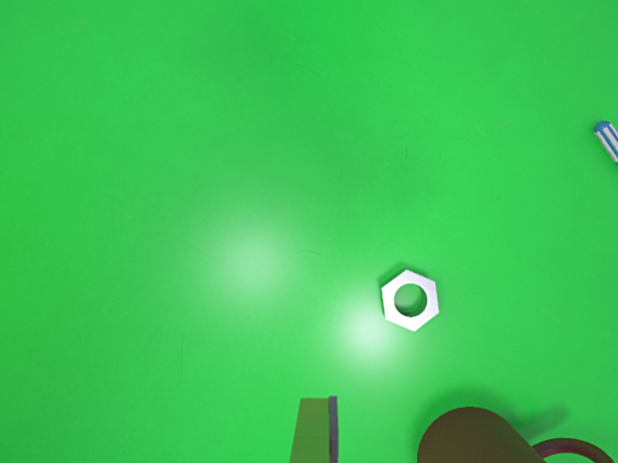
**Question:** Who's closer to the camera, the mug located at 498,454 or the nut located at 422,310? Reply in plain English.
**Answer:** Comparing the mug located at 498,454 with the nut located at 422,310, the nearer to the camera is the mug.

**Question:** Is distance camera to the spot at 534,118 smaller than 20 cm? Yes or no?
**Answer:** No.

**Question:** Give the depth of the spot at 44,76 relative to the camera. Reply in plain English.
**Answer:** The spot at 44,76 has a depth from the camera of 34.2 cm.

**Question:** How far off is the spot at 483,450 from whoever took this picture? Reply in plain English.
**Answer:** In this image, the depth of the spot at 483,450 is roughly 25.8 cm.

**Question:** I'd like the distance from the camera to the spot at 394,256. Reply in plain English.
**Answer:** The spot at 394,256 appears at a camera distance of 32.5 cm.

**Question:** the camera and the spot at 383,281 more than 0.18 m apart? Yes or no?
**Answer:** Yes.

